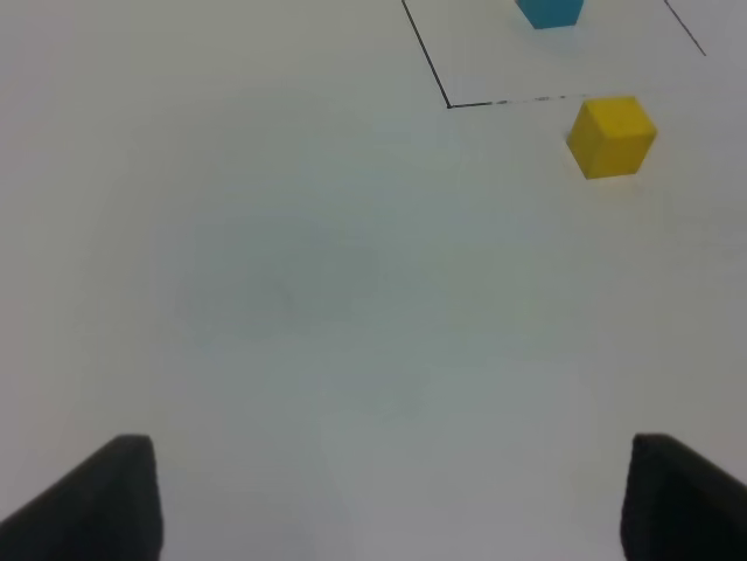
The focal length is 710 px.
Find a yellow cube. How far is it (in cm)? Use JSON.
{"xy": [613, 133], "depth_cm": 47.9}
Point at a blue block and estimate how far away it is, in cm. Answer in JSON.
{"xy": [562, 16], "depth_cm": 61.1}
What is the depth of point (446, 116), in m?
0.53
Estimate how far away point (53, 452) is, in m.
0.36
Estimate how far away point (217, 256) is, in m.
0.44
